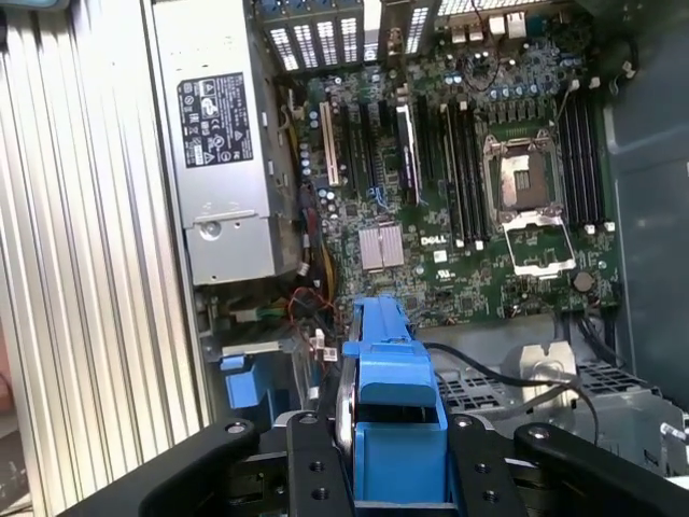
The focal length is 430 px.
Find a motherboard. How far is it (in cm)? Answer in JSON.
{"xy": [453, 164], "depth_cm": 45.3}
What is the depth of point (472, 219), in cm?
45.4
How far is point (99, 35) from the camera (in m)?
0.495
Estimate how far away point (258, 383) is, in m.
0.345
